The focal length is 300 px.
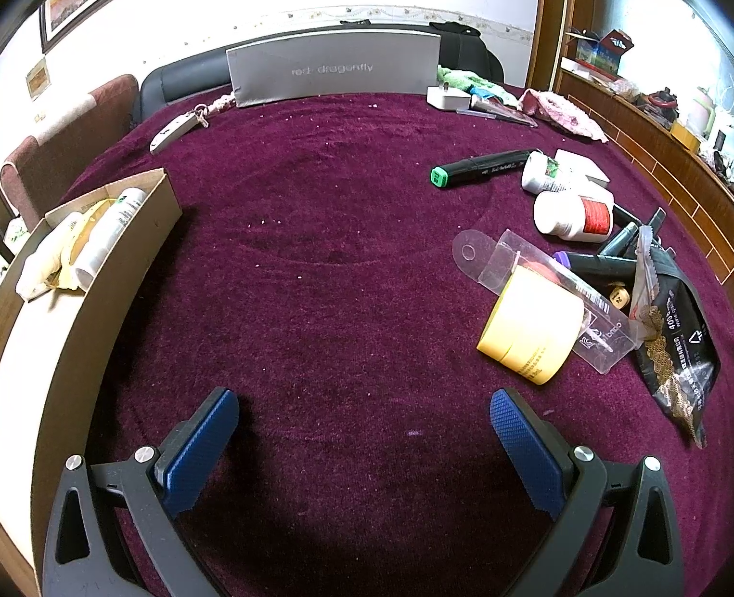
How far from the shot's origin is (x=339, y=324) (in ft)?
0.426

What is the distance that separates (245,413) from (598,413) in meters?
0.159

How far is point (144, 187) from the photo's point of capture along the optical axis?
15.9 cm

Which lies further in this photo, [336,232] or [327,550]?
[336,232]

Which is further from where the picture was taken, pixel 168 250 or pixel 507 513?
pixel 168 250

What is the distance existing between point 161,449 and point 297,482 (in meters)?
0.050

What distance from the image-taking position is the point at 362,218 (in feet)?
0.568

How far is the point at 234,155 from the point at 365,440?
264mm

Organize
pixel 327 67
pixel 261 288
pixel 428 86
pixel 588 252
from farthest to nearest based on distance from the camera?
pixel 428 86 → pixel 327 67 → pixel 588 252 → pixel 261 288

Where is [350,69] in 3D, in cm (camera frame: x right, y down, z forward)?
(-2.0, -30.3, 30.3)

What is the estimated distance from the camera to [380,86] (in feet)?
1.076

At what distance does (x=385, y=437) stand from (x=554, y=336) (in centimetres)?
7.2

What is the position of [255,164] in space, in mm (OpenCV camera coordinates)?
(-94, -115, 221)

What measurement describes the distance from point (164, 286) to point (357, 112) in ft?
0.913

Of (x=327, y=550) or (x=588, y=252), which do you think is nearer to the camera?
(x=327, y=550)

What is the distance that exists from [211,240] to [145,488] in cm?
15.2

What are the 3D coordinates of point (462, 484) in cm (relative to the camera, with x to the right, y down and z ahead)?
(3.5, 6.8, 8.9)

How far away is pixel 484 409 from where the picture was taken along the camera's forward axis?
10.6cm

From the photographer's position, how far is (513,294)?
0.096 meters

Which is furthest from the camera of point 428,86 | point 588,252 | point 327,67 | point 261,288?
point 428,86

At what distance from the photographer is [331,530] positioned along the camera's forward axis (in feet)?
0.259

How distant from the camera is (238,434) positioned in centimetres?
9.9

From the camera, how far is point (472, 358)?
0.120 meters
